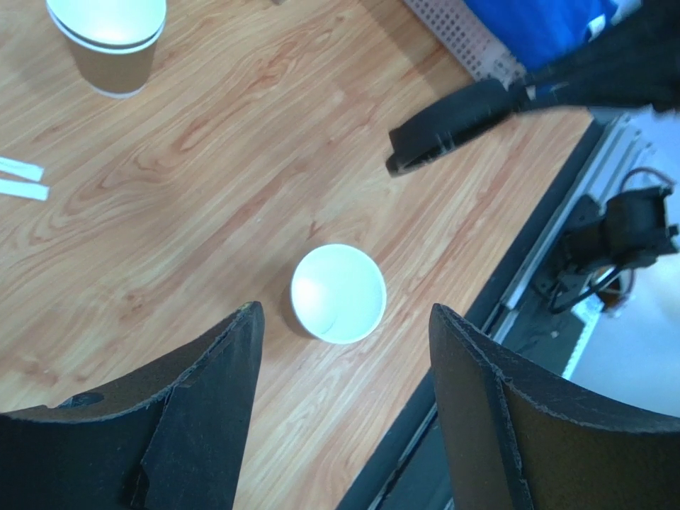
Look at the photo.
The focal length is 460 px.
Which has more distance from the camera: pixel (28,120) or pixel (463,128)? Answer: Pixel (28,120).
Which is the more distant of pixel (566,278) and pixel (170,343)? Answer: Pixel (566,278).
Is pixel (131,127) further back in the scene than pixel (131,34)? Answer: Yes.
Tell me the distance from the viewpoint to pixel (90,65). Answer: 0.405 m.
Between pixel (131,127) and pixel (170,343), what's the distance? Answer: 0.218 m.
